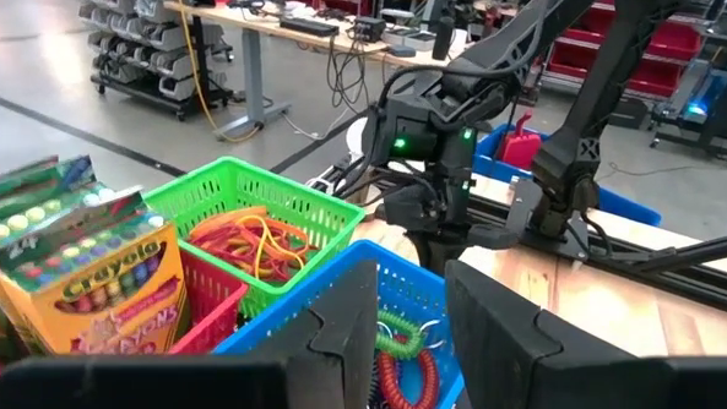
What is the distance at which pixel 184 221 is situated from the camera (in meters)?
0.342

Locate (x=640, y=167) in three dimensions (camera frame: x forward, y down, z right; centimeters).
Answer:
(290.9, -28.3, 209.6)

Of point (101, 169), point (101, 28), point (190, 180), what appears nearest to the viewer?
point (190, 180)

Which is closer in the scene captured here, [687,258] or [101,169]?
[687,258]

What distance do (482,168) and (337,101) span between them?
70.65 inches

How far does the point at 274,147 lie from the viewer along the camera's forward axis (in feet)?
8.697

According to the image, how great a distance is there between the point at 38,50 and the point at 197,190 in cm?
455.4

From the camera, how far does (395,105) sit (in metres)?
0.411

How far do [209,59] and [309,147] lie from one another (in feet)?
3.214

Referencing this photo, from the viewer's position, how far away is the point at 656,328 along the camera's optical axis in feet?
1.625

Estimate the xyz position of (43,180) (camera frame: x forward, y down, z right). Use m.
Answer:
(0.222, -0.013, -0.176)

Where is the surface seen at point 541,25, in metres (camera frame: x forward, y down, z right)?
(0.399, -0.183, 0.182)

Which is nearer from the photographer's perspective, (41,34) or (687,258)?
(687,258)

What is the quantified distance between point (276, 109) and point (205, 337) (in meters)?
2.950

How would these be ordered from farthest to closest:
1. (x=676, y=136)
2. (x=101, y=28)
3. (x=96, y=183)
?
1. (x=676, y=136)
2. (x=101, y=28)
3. (x=96, y=183)

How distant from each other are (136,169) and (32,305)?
2.390 meters

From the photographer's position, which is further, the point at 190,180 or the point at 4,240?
the point at 190,180

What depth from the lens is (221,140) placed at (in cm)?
263.3

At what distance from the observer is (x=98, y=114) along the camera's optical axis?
9.111 ft

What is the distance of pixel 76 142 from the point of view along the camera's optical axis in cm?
244.0

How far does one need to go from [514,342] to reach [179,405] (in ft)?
0.160

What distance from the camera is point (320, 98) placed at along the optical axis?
11.201 feet

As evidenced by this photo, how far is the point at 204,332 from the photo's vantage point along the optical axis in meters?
0.222
